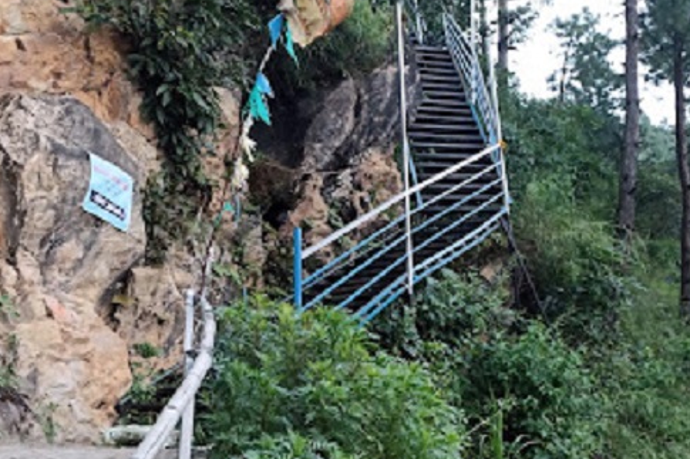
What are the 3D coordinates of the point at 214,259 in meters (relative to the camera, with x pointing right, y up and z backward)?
(-1.11, -0.24, -6.86)

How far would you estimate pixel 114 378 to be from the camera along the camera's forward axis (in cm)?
518

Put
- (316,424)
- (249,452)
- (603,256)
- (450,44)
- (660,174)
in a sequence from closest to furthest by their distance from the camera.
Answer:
(249,452)
(316,424)
(603,256)
(450,44)
(660,174)

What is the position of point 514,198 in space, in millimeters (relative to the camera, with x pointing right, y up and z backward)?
(2147, 407, -10017)

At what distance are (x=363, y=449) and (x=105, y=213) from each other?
122 inches

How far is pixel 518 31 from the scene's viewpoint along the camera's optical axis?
62.6 feet

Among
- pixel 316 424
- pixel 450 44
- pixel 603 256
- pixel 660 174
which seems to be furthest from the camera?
pixel 660 174

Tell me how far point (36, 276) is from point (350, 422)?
278 cm

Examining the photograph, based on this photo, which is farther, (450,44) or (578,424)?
(450,44)

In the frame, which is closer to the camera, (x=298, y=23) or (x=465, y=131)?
(x=298, y=23)

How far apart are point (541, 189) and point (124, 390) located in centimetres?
672

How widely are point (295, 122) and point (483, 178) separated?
224 centimetres

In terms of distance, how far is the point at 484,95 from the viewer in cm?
914

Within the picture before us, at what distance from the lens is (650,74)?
1505cm

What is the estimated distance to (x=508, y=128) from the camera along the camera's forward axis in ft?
45.6

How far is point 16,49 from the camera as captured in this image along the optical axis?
5301mm

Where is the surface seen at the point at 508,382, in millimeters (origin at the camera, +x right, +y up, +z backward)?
(1334, -1238, -6532)

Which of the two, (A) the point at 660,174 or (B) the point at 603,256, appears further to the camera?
(A) the point at 660,174

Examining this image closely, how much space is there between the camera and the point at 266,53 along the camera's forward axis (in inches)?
267

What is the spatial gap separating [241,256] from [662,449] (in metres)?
4.34

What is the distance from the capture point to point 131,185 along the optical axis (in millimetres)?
5569

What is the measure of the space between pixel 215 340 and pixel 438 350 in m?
3.30

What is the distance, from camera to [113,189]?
17.6 ft
